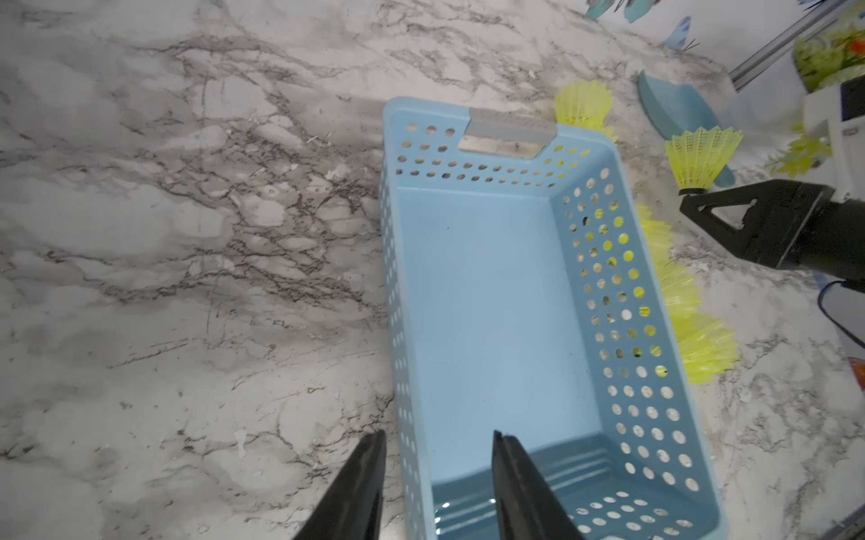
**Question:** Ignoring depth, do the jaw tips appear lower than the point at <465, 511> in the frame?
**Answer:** no

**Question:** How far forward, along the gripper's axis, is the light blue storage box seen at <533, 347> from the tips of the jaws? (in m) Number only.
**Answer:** 0.157

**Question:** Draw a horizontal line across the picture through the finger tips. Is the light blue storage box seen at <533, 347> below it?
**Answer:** no

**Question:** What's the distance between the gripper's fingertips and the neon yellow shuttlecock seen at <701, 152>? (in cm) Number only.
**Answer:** 37.9

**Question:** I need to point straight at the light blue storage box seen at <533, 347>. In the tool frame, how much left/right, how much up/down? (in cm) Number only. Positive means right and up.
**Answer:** 8.8, -9.2

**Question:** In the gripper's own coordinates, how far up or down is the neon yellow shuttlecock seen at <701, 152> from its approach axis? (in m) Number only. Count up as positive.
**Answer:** 0.053

